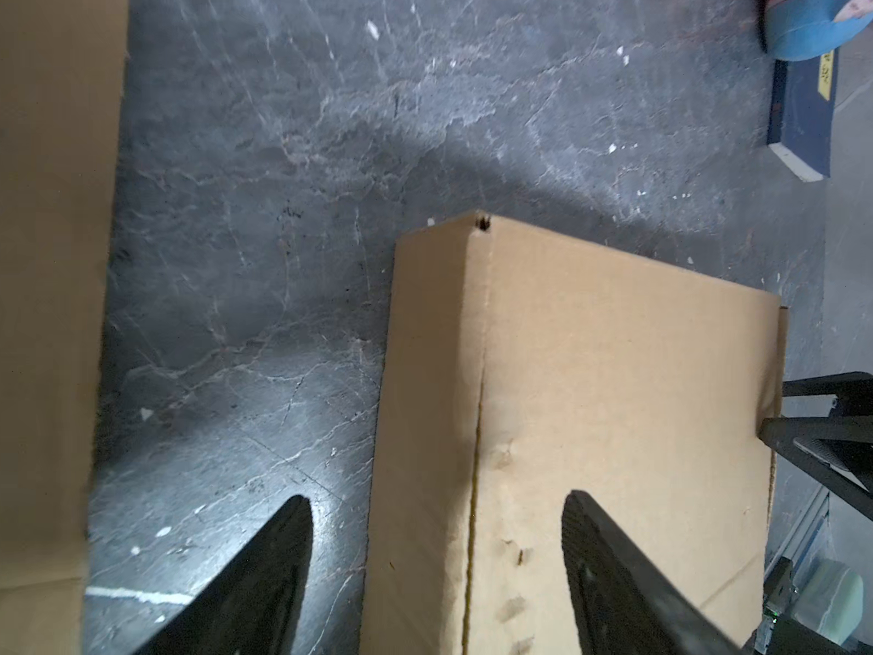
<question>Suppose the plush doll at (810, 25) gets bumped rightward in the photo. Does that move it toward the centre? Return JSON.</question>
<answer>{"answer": "no"}</answer>
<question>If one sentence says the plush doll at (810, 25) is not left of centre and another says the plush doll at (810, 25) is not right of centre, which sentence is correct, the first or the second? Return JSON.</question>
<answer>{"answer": "the first"}</answer>
